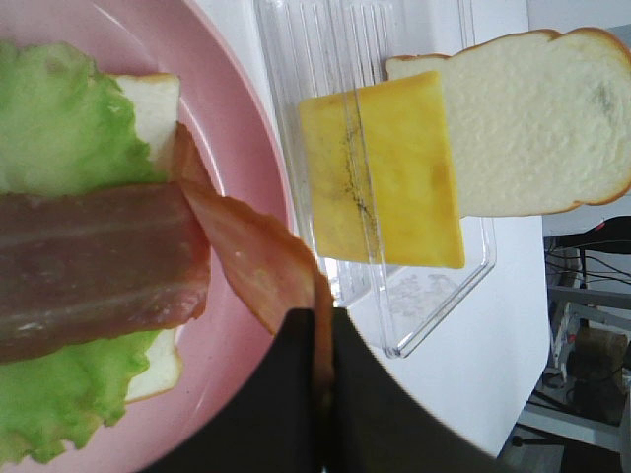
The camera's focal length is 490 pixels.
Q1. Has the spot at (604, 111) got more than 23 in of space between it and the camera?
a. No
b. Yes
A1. a

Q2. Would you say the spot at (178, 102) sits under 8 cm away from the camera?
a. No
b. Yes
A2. a

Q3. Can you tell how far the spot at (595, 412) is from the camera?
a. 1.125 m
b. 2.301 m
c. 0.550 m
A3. b

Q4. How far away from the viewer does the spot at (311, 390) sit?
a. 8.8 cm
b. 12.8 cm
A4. a

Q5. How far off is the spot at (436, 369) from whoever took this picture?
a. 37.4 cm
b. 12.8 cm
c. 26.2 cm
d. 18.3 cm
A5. a

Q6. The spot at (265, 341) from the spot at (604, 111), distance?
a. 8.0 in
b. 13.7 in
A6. a

